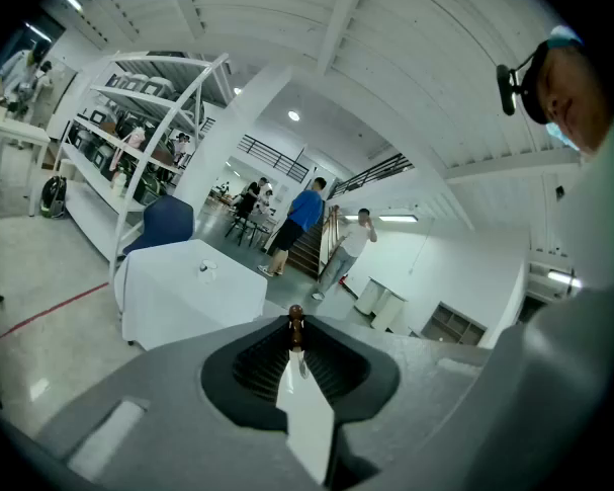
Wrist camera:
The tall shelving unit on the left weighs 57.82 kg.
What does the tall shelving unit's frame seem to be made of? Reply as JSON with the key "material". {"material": "metal"}
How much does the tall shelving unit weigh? 57.82 kg
How far apart are pixel (x=255, y=163) and the point seen at (x=208, y=269) in real space, point to point in feet? Digits only. 21.6
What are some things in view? People, shelves, a table, a chair, stairs, a backpack
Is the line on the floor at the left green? No, it's red.
What is the depth value of the point seen at (x=208, y=269) in feet? Digits only. 2.1
